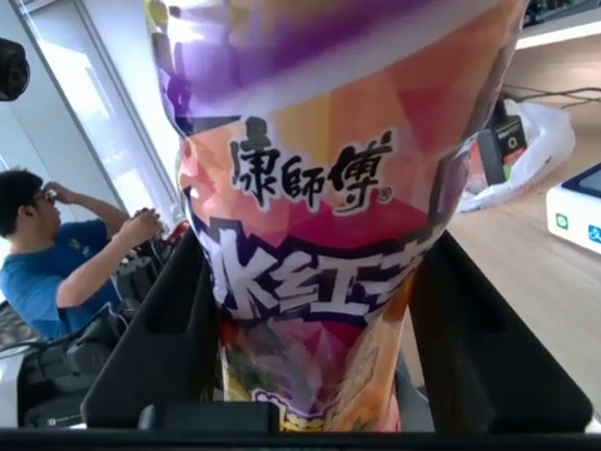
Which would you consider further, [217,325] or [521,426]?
[217,325]

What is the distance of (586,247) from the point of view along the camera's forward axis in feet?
1.432

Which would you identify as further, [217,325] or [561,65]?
[561,65]

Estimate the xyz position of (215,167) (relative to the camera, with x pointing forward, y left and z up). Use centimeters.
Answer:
(6.9, 1.4, 1.0)

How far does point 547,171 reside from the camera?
621 mm

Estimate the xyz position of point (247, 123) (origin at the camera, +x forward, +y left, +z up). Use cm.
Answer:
(6.2, 0.8, 1.5)

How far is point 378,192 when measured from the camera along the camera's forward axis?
69mm

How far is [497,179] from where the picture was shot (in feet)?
2.180

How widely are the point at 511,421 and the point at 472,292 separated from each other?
0.029m

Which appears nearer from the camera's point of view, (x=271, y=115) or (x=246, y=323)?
(x=271, y=115)

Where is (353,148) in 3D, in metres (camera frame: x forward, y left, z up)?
(0.064, -0.008, 0.012)

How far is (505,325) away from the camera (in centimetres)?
8.2

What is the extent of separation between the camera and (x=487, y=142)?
646mm

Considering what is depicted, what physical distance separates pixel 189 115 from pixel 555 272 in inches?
18.36

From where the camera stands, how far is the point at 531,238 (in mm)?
506

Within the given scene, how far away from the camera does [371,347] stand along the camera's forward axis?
9.6 cm

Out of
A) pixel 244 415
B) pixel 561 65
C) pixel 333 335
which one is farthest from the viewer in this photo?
pixel 561 65

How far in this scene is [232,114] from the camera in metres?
0.062

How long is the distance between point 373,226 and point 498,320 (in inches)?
1.34

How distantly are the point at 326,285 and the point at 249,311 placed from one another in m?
0.018

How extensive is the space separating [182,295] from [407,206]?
2.04 inches

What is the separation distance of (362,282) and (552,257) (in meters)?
0.461

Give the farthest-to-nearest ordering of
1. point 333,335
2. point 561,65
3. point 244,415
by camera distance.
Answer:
point 561,65 > point 333,335 > point 244,415
